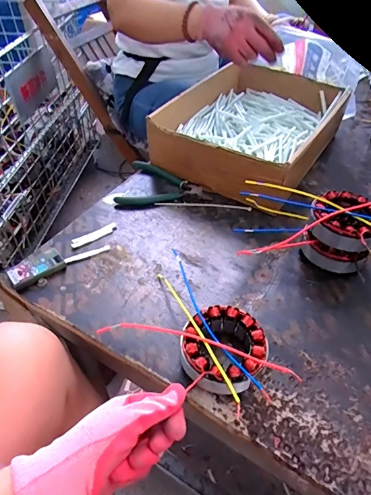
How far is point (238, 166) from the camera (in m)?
0.62
